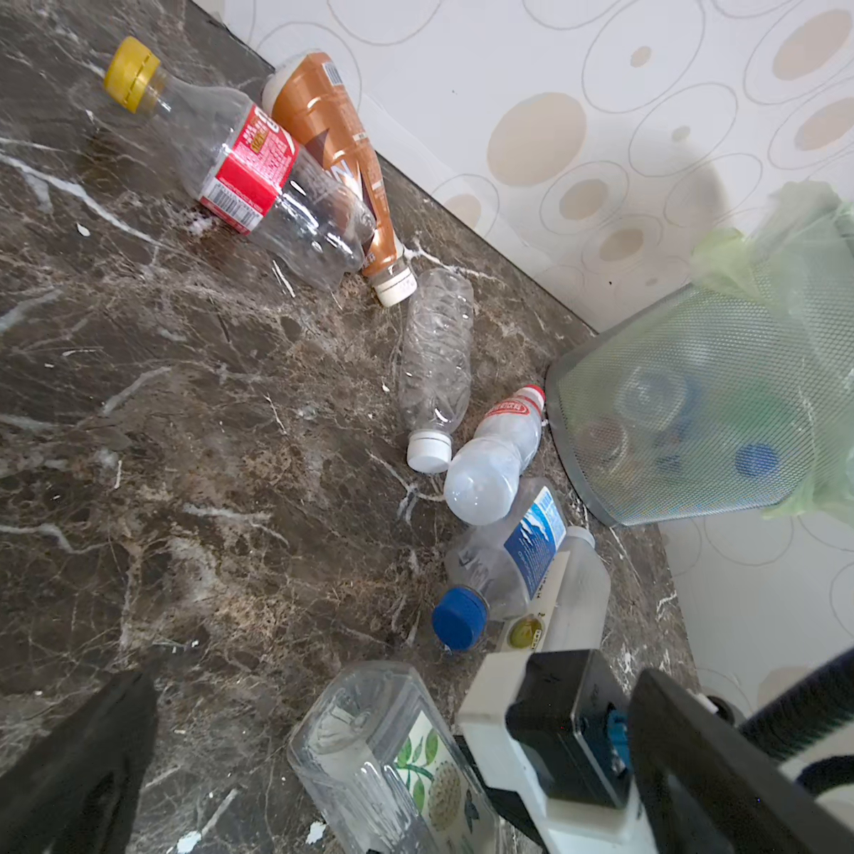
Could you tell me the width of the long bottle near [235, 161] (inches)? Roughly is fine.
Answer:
I'd say 2 in.
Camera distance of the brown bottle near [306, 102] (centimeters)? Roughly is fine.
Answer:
The depth is 32 cm.
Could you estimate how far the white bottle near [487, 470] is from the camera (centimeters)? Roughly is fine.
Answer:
The depth is 33 cm.
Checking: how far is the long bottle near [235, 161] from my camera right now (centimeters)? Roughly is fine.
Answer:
About 26 cm from the camera.
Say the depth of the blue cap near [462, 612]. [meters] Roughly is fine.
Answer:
About 0.29 m from the camera.
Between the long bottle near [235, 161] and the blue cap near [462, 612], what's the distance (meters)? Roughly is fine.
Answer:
Around 0.27 m.
